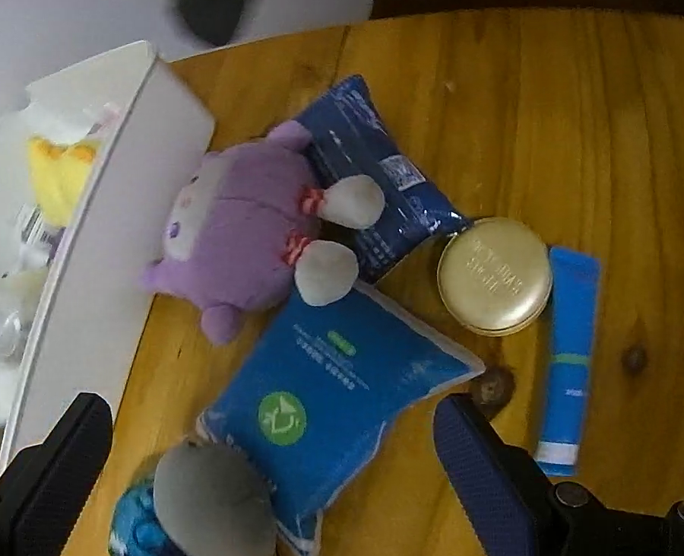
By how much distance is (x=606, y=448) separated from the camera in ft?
0.50

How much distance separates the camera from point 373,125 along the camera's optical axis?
0.699ft

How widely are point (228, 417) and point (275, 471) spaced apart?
0.03 meters

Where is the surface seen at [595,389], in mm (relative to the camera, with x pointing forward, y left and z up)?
(162, -103, -44)

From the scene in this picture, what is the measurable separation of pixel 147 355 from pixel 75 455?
19.2 centimetres

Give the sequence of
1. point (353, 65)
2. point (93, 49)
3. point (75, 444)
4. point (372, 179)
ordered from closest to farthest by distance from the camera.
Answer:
1. point (75, 444)
2. point (372, 179)
3. point (353, 65)
4. point (93, 49)

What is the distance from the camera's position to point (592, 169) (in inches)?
7.41

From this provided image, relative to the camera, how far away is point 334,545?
178mm

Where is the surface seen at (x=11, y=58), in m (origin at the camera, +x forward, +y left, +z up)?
(0.335, 0.317, 0.221)

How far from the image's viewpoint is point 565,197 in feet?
0.62

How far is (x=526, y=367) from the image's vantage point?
17.6 centimetres

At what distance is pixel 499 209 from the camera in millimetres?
201

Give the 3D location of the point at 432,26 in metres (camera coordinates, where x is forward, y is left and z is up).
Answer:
(0.248, -0.060, 0.150)

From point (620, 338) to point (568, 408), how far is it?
36 mm

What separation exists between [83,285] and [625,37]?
0.33 meters

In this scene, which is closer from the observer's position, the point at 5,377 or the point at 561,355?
the point at 561,355

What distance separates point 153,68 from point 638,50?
0.28m

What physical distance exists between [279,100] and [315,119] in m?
0.07

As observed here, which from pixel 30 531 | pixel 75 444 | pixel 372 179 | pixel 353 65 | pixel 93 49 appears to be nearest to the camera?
pixel 30 531

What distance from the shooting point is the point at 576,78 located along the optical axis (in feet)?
0.67

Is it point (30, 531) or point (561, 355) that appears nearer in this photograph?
point (30, 531)

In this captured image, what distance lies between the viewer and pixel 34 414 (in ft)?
0.64

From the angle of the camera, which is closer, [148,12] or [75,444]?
[75,444]
